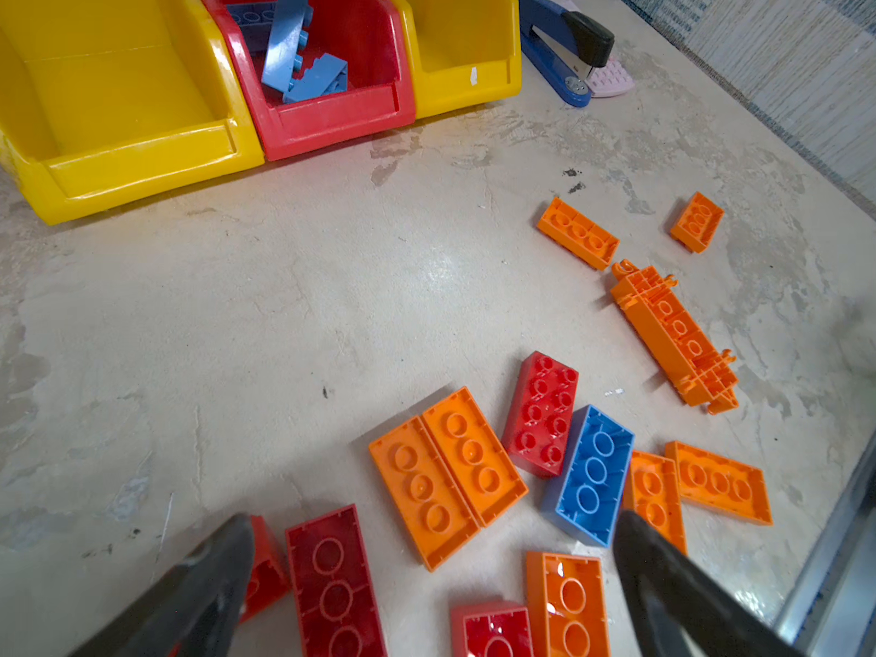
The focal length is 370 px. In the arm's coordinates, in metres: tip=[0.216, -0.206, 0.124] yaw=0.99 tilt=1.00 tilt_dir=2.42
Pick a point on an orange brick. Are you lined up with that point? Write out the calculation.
Orange brick: pixel (418, 480)
Where the gripper would land, going straight down: (383, 536)
Gap right in the picture ≈ 0.016 m
Gap up in the picture ≈ 0.025 m
Picture right, in the arm's axes = (cos(yaw), sin(yaw)) = (cos(0.99), sin(0.99)) = (0.549, 0.836)
Picture up, in the arm's axes = (-sin(yaw), cos(yaw)) = (-0.836, 0.549)
Move = gap right * picture right + gap up * picture up = 0.016 * (0.549, 0.836) + 0.025 * (-0.836, 0.549) = (-0.012, 0.027) m
New position = tip + move = (0.216, -0.206) + (-0.012, 0.027) = (0.204, -0.179) m
Distance to move = sqrt((-0.012)^2 + 0.027^2) = 0.030 m
Lined up (within 0.02 m)? 0.030 >= 0.02, so no
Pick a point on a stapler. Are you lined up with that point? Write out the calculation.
Stapler: pixel (586, 39)
Where the gripper would land, going straight down: (383, 536)
Gap right in the picture ≈ 0.174 m
Gap up in the picture ≈ 0.405 m
Picture right, in the arm's axes = (cos(yaw), sin(yaw)) = (cos(0.99), sin(0.99)) = (0.549, 0.836)
Picture up, in the arm's axes = (-sin(yaw), cos(yaw)) = (-0.836, 0.549)
Move = gap right * picture right + gap up * picture up = 0.174 * (0.549, 0.836) + 0.405 * (-0.836, 0.549) = (-0.243, 0.368) m
New position = tip + move = (0.216, -0.206) + (-0.243, 0.368) = (-0.027, 0.162) m
Distance to move = sqrt((-0.243)^2 + 0.368^2) = 0.441 m
Lined up (within 0.02 m)? 0.441 >= 0.02, so no
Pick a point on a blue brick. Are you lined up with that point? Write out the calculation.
Blue brick: pixel (582, 494)
Where the gripper would land, going straight down: (383, 536)
Gap right in the picture ≈ 0.110 m
Gap up in the picture ≈ 0.018 m
Picture right, in the arm's axes = (cos(yaw), sin(yaw)) = (cos(0.99), sin(0.99)) = (0.549, 0.836)
Picture up, in the arm's axes = (-sin(yaw), cos(yaw)) = (-0.836, 0.549)
Move = gap right * picture right + gap up * picture up = 0.110 * (0.549, 0.836) + 0.018 * (-0.836, 0.549) = (0.045, 0.102) m
New position = tip + move = (0.216, -0.206) + (0.045, 0.102) = (0.261, -0.104) m
Distance to move = sqrt(0.045^2 + 0.102^2) = 0.111 m
Lined up (within 0.02 m)? 0.111 >= 0.02, so no
